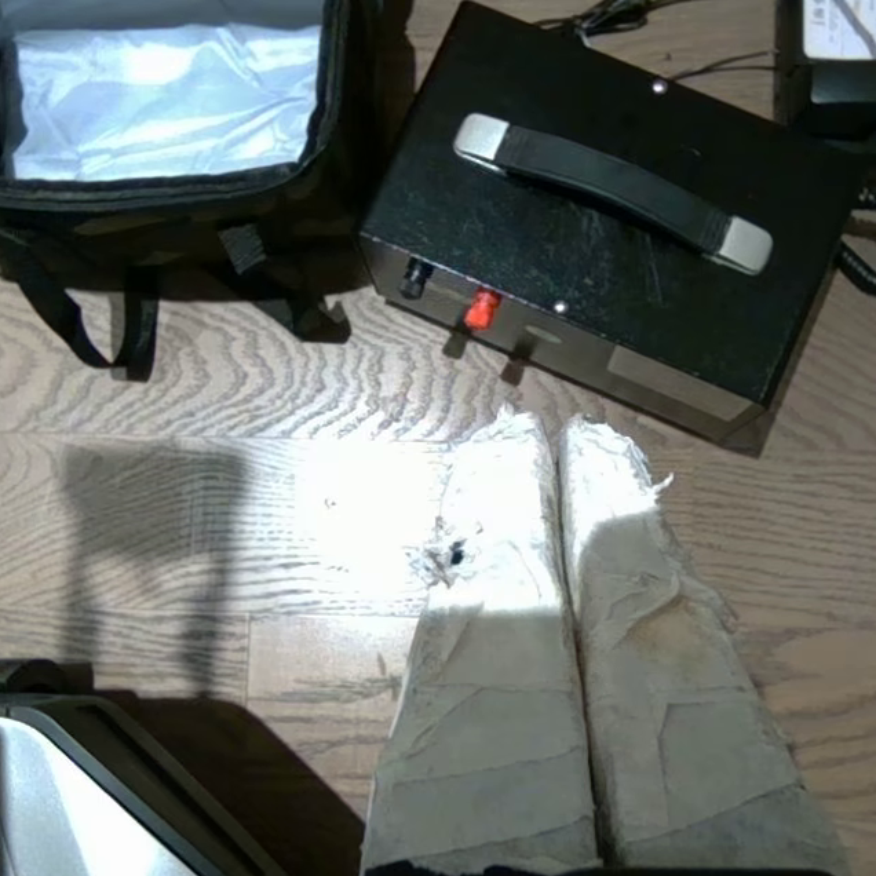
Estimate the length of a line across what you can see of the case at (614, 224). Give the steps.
Physical size ≈ 27.6 cm
Opposite edges: (402, 133), (817, 311)
Apparent size = sqrt((817 - 402)^2 + (311 - 133)^2) = 452 px
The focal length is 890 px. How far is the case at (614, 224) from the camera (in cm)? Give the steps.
Distance = focal length * physical size / apparent size = 890 * 27.6 / 452 = 54.3 cm
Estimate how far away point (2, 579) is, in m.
0.67
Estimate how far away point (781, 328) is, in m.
0.53
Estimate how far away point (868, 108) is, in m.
0.62
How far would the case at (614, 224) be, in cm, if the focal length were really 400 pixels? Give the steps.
Distance = focal length * physical size / apparent size = 400 * 27.6 / 452 = 24.4 cm
